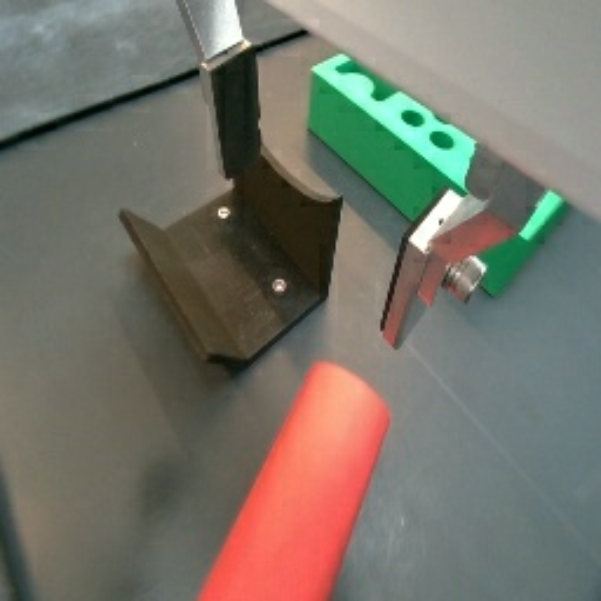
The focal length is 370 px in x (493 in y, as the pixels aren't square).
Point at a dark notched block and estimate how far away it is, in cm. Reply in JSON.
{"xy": [217, 266], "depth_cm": 28.5}
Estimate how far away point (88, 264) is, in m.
0.29
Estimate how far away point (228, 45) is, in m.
0.15
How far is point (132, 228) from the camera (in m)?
0.26
